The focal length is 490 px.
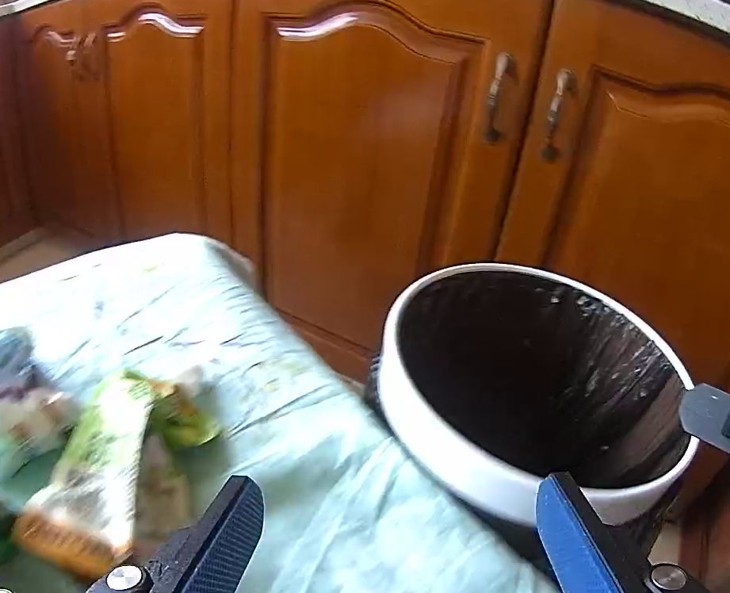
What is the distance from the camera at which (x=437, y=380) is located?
33.5 centimetres

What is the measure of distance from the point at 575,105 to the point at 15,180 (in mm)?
1430

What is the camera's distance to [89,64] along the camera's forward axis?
33.20 inches

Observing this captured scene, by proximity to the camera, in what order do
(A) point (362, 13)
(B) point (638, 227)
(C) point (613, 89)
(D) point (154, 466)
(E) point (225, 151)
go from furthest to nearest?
(E) point (225, 151) → (A) point (362, 13) → (B) point (638, 227) → (C) point (613, 89) → (D) point (154, 466)

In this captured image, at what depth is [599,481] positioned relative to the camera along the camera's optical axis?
1.012ft

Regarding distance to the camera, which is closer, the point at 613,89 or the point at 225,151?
the point at 613,89

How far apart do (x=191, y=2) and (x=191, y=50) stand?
8.4 centimetres

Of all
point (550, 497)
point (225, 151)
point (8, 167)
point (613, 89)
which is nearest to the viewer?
point (550, 497)

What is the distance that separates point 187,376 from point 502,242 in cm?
45.4

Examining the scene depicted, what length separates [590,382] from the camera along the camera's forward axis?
0.336m

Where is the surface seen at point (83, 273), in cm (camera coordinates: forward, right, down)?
(34.5, -22.5, -2.4)

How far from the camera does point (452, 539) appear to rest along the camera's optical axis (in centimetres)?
19.4

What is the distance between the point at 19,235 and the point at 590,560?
161.7cm

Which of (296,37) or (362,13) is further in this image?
(296,37)

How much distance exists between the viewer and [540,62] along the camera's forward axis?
18.91 inches

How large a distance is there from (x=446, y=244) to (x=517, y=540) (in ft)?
1.582

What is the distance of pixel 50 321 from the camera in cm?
29.8

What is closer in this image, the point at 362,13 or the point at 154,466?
the point at 154,466

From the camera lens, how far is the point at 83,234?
1154mm

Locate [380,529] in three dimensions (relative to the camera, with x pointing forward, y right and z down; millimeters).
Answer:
(199, 6, 102)

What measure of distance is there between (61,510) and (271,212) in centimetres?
66.5

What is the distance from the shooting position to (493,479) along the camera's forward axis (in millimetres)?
195

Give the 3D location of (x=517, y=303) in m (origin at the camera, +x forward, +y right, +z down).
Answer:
(0.347, 0.111, 0.004)
